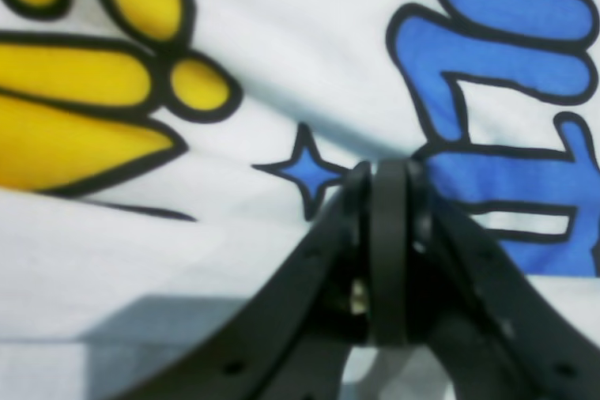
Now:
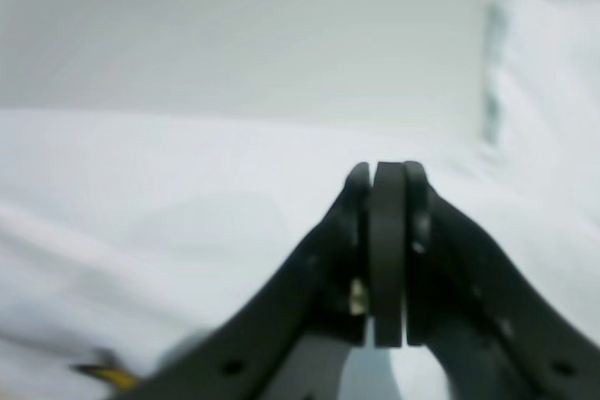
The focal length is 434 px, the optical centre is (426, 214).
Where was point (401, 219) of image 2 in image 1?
on the gripper
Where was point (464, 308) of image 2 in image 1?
on the gripper
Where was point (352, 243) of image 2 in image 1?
on the gripper
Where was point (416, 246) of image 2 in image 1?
on the gripper
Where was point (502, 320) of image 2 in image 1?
on the gripper
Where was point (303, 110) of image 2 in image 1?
out of view
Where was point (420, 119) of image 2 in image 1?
out of view
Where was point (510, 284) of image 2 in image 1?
on the gripper
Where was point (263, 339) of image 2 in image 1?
on the gripper
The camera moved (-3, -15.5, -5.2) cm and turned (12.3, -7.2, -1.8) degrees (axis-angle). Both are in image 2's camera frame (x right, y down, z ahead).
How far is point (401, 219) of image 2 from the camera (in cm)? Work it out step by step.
Match in image 1: it moves with the camera, so can't triangulate
Depth ≈ 9.5 cm
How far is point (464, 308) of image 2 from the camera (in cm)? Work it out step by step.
Match in image 1: it moves with the camera, so can't triangulate
Depth ≈ 7.7 cm
